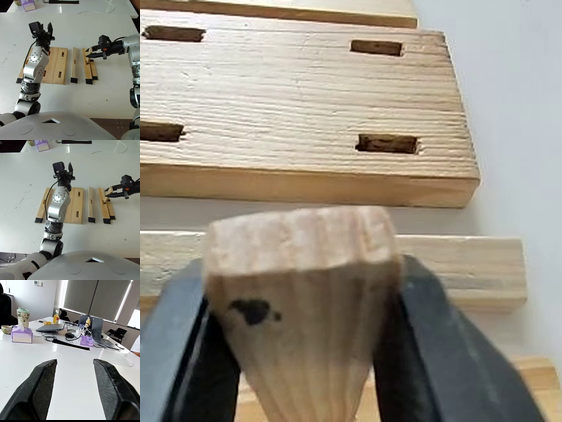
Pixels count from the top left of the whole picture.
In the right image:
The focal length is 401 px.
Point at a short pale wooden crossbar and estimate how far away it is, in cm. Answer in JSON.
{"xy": [297, 291], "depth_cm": 6.6}
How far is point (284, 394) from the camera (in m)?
0.093
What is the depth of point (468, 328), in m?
0.063
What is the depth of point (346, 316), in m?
0.072
